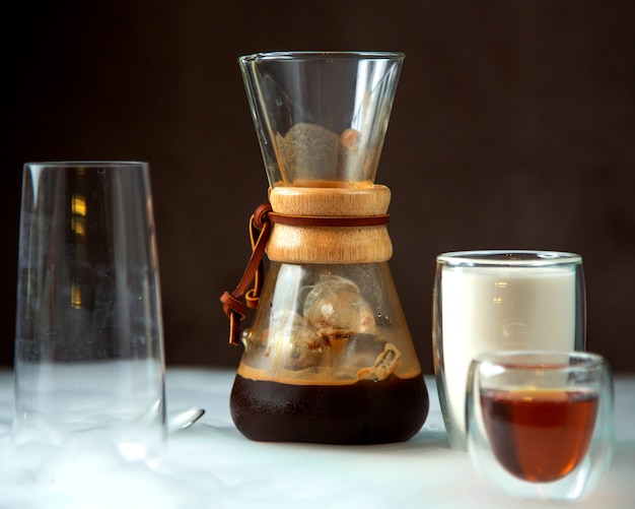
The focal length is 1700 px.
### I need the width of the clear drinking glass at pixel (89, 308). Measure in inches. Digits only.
2.7

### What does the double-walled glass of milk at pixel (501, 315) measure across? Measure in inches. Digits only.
2.6

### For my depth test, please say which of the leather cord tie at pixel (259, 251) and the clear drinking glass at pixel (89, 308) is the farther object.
leather cord tie

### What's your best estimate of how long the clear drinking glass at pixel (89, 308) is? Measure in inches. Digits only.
5.2

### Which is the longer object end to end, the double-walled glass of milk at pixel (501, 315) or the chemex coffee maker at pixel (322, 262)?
chemex coffee maker

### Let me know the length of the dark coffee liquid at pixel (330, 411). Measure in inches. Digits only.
4.1

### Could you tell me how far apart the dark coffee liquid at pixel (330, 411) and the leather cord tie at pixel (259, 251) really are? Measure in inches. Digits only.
4.1

